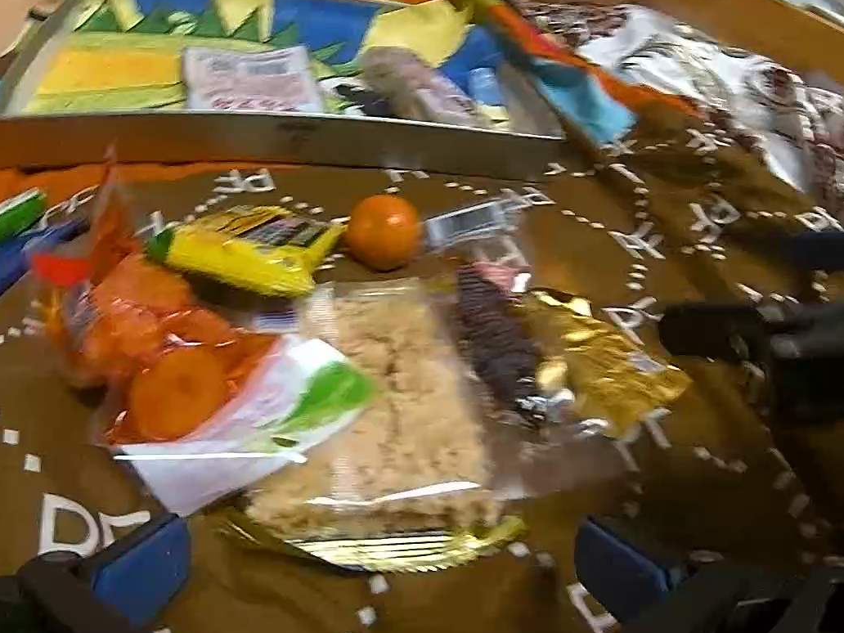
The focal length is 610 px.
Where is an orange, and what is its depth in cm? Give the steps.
Pixel: (384, 232)
Edge pixels: (346, 232), (420, 232)
Size in the image = 420 - 346 = 74 px
Physical size ~ 3.3 cm
Depth = focal length * physical size / size in the image = 610 * 3.3 / 74 = 27.2 cm
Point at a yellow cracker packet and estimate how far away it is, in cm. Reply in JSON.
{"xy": [612, 376], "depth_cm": 22.2}
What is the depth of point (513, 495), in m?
0.180
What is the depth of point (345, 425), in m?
0.178
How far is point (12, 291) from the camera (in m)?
0.189
